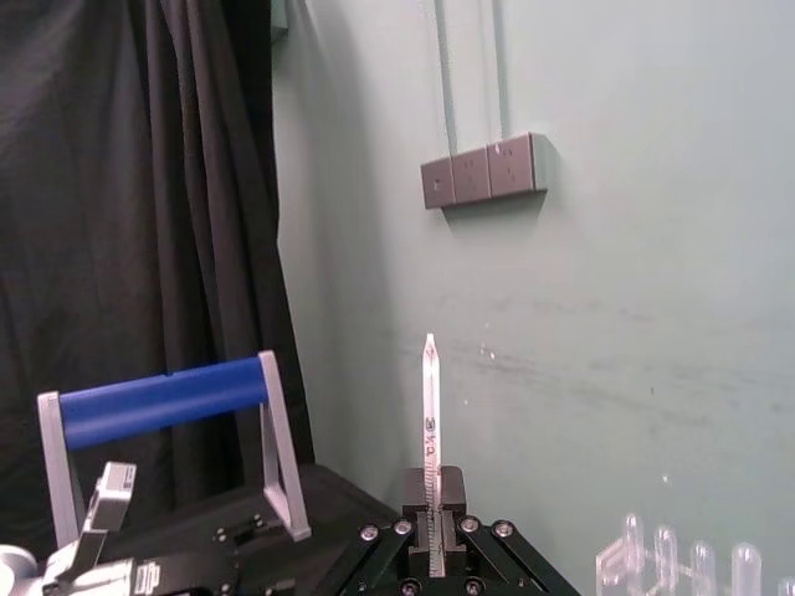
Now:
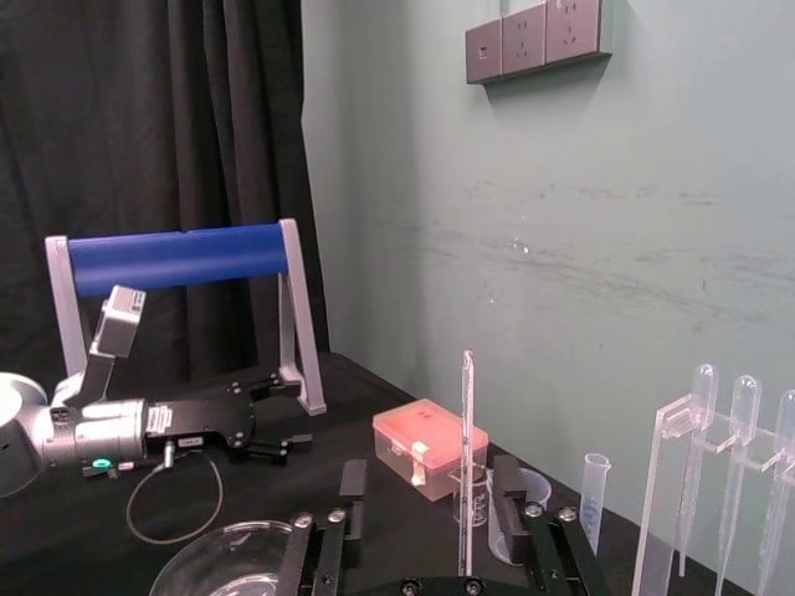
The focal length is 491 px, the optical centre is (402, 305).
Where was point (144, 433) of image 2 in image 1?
[133, 594]
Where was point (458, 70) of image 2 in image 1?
[417, 196]
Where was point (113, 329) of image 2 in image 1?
[106, 508]
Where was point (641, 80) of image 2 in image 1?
[574, 211]
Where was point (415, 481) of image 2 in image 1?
out of view
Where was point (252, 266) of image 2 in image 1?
[234, 400]
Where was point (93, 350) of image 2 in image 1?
[87, 526]
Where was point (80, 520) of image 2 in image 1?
out of view
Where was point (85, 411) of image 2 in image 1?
[76, 581]
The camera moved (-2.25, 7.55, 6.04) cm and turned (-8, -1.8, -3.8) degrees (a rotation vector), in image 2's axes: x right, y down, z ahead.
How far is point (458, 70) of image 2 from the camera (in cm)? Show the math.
Match in image 1: (417, 196)
Lens distortion: small
Without the rotation = (417, 196) rotated by (8, 1.8, 3.8) degrees = (443, 123)
Parallax in y = 123 - 70 = 53 px
Pixels from centre = 123 - 305 = -182 px
Depth = (focal length × move down - pixels from centre × move ahead) / parallax = (491 × 7.55 - (-182) × 6.04) / 53 = (3707.05 - (-1099.28)) / 53 = 4806.33 / 53 = 90.7 cm
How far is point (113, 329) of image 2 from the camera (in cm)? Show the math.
Match in image 1: (106, 508)
Lens distortion: small
Without the rotation = (106, 508) rotated by (8, 1.8, 3.8) degrees = (129, 411)
Parallax in y = 411 - 329 = 82 px
Pixels from centre = 411 - 305 = 106 px
Depth = (focal length × move down - pixels from centre × move ahead) / parallax = (491 × 7.55 - 106 × 6.04) / 82 = (3707.05 - 640.24) / 82 = 3066.81 / 82 = 37.4 cm
